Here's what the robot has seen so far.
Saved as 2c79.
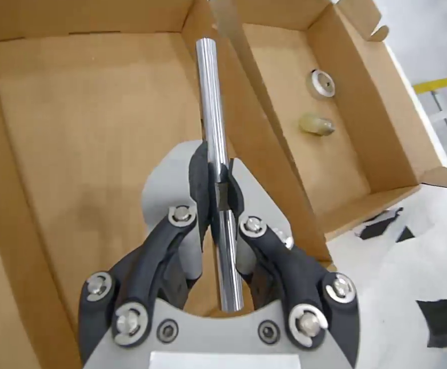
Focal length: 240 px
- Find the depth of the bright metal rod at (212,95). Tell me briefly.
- The camera is 12.9 centimeters from the bright metal rod at (212,95).
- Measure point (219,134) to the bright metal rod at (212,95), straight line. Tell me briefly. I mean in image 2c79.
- approx 2.2 centimeters
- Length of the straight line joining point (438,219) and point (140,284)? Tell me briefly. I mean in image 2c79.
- It's about 57.9 centimeters.
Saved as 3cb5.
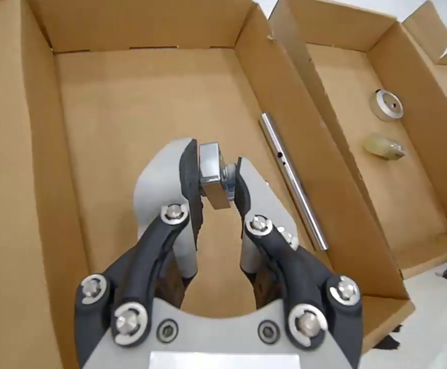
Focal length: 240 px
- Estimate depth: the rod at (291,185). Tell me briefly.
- Approximately 24.6 centimeters.
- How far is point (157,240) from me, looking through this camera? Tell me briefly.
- Point (157,240) sits about 8.2 centimeters away.
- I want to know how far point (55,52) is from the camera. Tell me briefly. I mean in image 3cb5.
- Close to 20.8 centimeters.
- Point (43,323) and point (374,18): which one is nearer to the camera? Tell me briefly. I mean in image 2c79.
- Going with point (43,323).
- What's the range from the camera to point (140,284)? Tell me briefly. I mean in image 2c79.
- 7.0 centimeters from the camera.
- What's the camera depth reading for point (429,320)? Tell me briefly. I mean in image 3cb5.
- Close to 25.7 centimeters.
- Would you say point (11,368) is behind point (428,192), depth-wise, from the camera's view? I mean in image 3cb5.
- No
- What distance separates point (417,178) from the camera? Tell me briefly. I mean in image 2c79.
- 33.4 centimeters or so.
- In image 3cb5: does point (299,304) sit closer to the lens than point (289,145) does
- Yes
